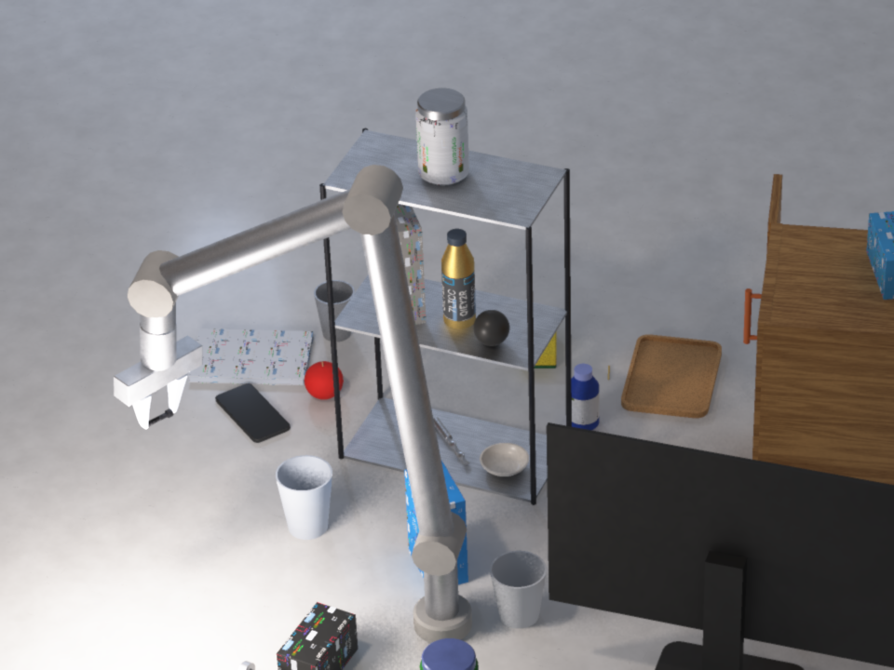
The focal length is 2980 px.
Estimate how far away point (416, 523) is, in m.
4.583
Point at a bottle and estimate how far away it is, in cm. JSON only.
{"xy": [458, 282], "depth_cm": 463.0}
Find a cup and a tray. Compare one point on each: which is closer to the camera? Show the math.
Cup: at (518, 587), depth ≈ 446.4 cm
Tray: at (671, 376), depth ≈ 500.7 cm
Compare the depths: 446.4 < 500.7
Closer to the camera: cup
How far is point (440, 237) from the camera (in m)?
5.354
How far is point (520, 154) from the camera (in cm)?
555.9
